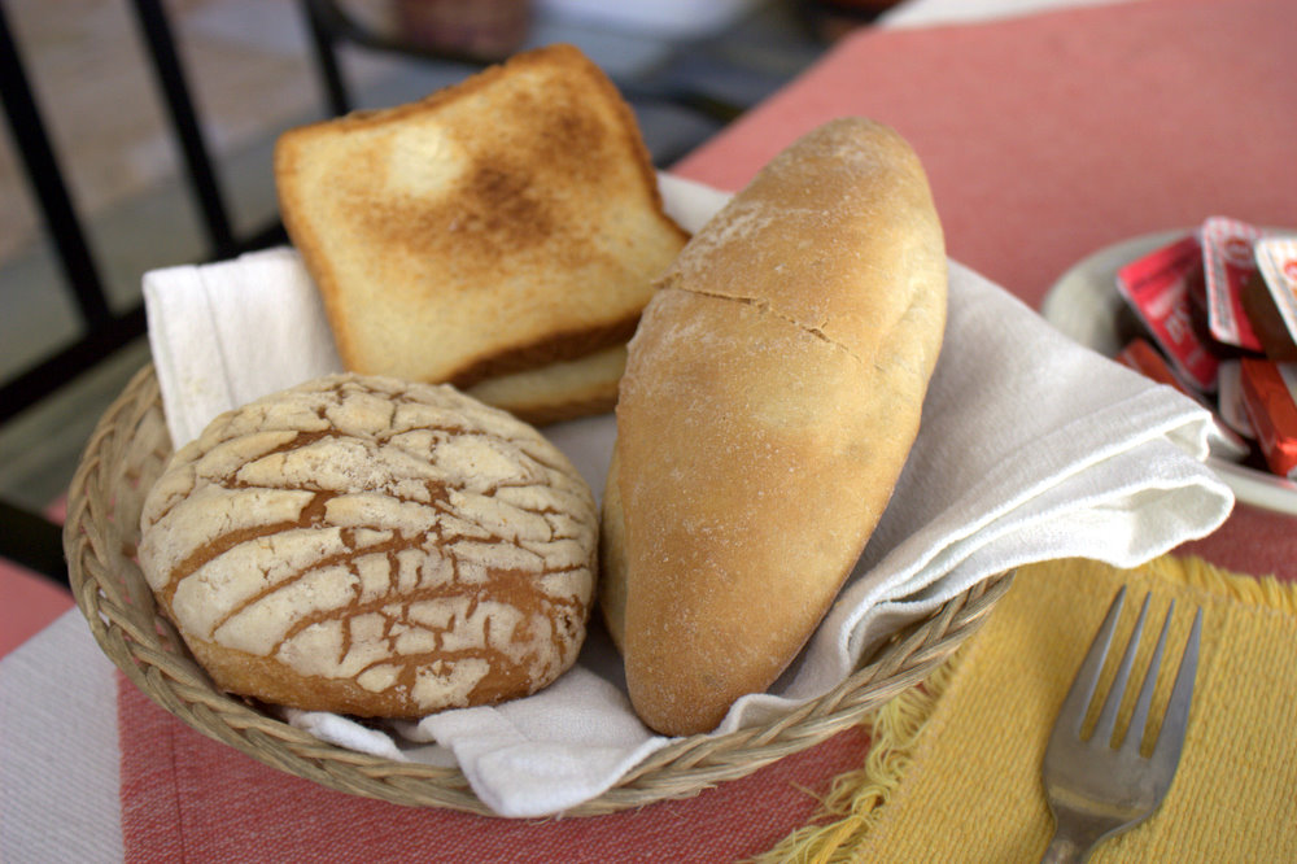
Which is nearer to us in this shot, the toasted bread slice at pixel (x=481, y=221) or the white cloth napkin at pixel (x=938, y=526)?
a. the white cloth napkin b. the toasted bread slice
a
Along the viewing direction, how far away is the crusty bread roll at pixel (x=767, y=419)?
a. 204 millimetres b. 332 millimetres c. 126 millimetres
b
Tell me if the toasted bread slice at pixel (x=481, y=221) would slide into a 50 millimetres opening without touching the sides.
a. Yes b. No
b
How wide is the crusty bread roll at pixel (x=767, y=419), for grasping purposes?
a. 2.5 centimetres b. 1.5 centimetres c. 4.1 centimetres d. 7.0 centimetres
d
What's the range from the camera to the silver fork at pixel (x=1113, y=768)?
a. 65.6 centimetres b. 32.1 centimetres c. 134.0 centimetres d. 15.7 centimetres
b
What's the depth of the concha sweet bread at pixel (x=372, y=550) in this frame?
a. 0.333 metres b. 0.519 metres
a
